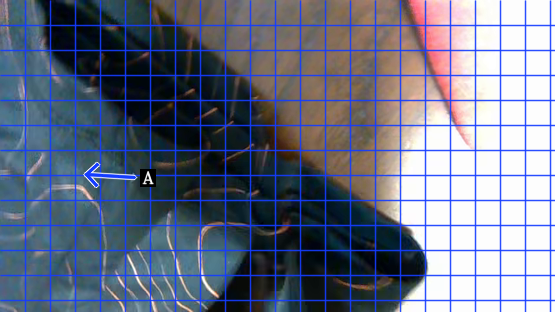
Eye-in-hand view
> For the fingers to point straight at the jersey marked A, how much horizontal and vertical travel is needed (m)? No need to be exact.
0.06 metres left; 0.03 metres up
